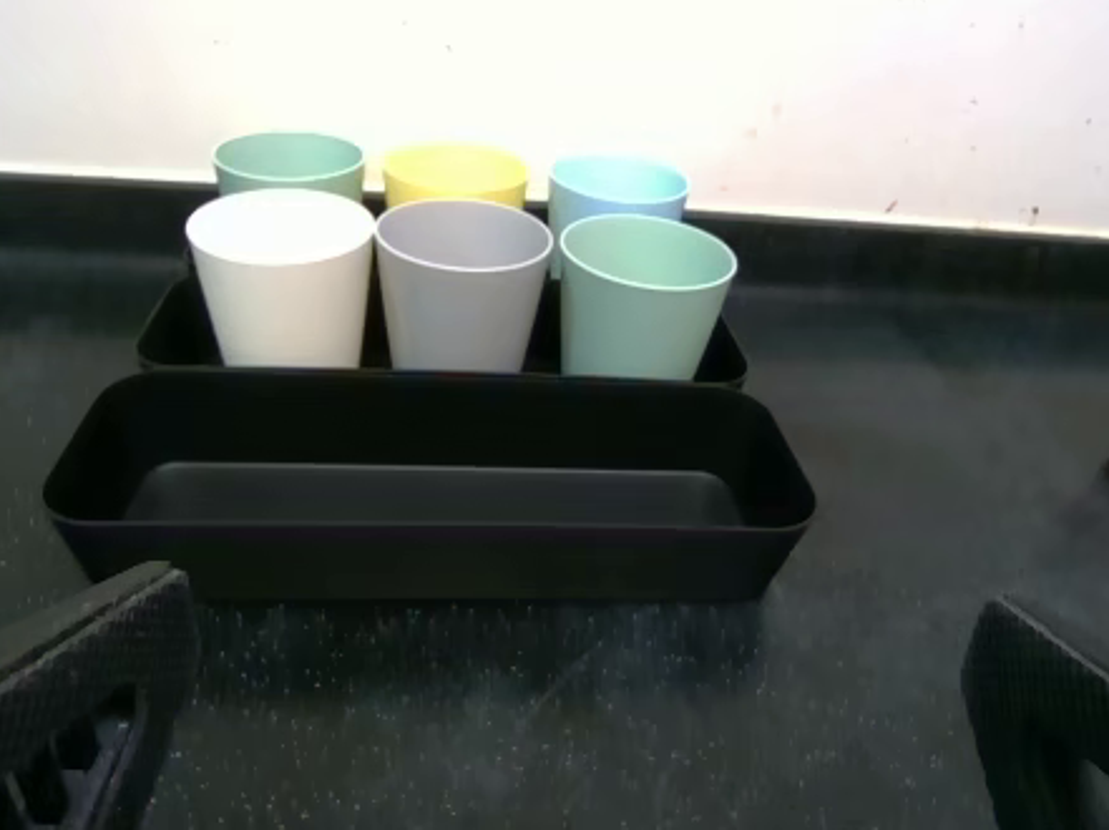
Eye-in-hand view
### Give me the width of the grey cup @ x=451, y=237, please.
66mm

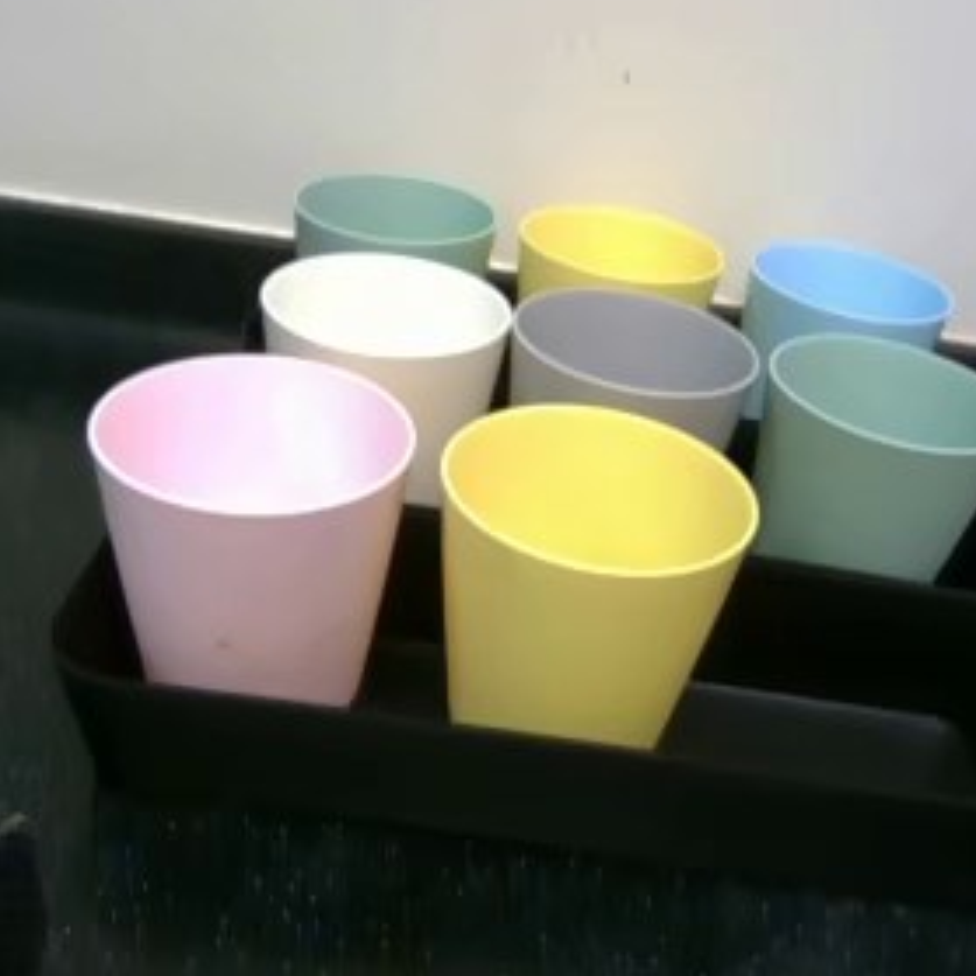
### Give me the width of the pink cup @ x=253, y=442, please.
66mm

